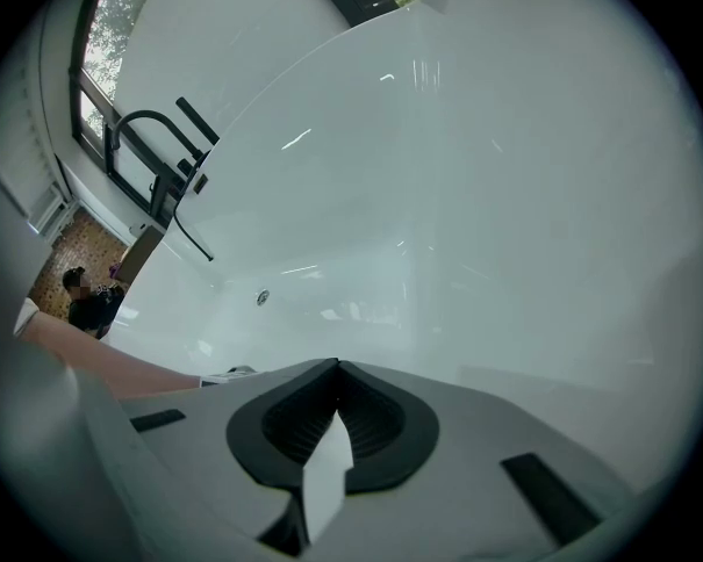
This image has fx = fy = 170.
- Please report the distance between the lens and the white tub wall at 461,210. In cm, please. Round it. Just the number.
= 29
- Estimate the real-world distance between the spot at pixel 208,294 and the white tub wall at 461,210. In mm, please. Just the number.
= 1169
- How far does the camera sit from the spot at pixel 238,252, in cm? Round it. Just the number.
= 61
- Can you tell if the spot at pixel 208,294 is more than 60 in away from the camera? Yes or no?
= No
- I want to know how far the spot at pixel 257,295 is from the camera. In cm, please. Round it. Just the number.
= 64
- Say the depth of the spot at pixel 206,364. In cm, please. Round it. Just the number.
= 60
